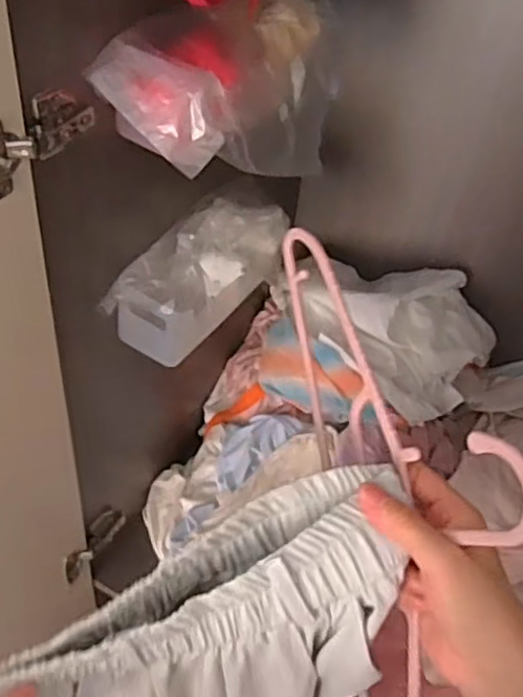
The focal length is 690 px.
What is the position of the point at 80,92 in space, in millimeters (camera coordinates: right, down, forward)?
(-149, -210, 559)

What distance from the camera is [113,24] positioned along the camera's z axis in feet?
1.814

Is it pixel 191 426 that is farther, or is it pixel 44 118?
pixel 191 426

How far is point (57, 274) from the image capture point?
623mm

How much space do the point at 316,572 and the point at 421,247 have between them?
31.82 inches

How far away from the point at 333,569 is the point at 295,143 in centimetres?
43.1

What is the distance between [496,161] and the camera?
3.362ft

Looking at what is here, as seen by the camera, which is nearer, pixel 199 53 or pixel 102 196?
pixel 199 53

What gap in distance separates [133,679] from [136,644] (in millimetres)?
57

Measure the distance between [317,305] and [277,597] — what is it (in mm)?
674

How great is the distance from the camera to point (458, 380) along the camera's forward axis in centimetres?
106.3

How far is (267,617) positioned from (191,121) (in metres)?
0.369

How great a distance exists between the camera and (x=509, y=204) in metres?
1.051

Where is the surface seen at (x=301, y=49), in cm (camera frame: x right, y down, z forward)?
(3.8, -28.7, 66.3)

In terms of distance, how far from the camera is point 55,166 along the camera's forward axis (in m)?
0.557

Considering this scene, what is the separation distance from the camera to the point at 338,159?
108.0 cm

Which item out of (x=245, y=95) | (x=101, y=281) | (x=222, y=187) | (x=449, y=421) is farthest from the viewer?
(x=449, y=421)

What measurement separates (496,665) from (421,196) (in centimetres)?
82.9

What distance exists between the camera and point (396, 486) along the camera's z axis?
0.422m

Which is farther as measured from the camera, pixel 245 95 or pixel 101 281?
pixel 101 281

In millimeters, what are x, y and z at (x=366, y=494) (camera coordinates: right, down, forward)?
(61, 85, 409)

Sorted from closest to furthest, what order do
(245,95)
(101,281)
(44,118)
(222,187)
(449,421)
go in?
(44,118), (245,95), (101,281), (222,187), (449,421)

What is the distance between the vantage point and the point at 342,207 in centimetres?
112.2
